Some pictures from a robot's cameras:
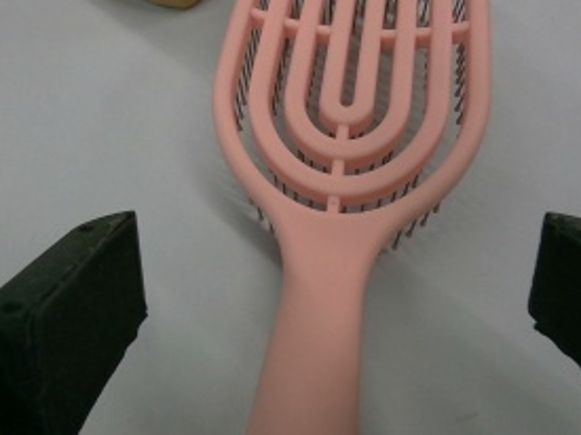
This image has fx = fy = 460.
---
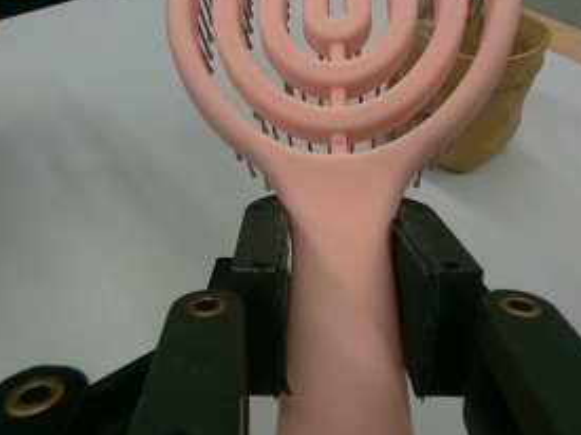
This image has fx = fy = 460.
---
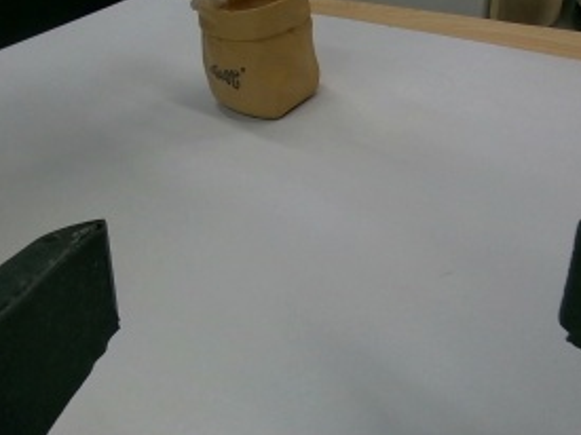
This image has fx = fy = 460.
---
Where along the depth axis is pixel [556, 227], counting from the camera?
Around 20.8cm.
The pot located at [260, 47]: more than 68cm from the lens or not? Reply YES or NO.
NO
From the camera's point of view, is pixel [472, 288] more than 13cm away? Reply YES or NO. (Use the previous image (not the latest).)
NO
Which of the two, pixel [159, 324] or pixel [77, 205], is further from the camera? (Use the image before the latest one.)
Pixel [77, 205] sits farther back.
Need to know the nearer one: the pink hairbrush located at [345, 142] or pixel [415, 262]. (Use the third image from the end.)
The closer one is the pink hairbrush located at [345, 142].
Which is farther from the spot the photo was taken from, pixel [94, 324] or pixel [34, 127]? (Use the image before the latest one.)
My answer is pixel [34, 127].
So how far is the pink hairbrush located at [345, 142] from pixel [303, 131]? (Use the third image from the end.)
Straight line: 1.1cm.
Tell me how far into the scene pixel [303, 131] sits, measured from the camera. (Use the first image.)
It's about 11.8cm away.
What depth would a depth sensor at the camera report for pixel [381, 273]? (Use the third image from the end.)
13.6cm from the camera.
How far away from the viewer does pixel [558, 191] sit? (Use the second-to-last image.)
Estimated at 26.6cm.
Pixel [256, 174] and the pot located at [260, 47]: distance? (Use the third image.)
It comes to 8.2cm.
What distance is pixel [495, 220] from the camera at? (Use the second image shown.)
It's 25.3cm away.
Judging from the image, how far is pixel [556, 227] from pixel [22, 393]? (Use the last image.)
I'd say 21.6cm.
